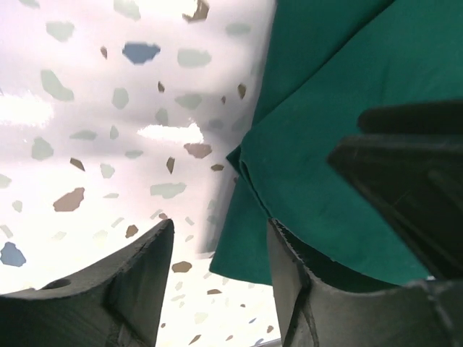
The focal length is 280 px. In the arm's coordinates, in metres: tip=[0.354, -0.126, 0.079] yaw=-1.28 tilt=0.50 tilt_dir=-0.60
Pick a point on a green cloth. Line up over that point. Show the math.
Green cloth: at (404, 58)
Where the gripper would land: (186, 164)
Offset right in the image ≈ 0.174 m
Offset up in the image ≈ 0.066 m
Image right, in the arm's axes = (cos(yaw), sin(yaw)) = (cos(-1.28), sin(-1.28)) = (0.287, -0.958)
Image up, in the arm's axes = (-sin(yaw), cos(yaw)) = (0.958, 0.287)
Move = offset right × image right + offset up × image up = 0.174 × (0.287, -0.958) + 0.066 × (0.958, 0.287) = (0.113, -0.148) m
New position = tip + move = (0.354, -0.126) + (0.113, -0.148) = (0.467, -0.274) m
Distance to move = √(0.113² + (-0.148)²) = 0.186 m
Lined up already (within 0.02 m)? 0.186 ≥ 0.02, so no
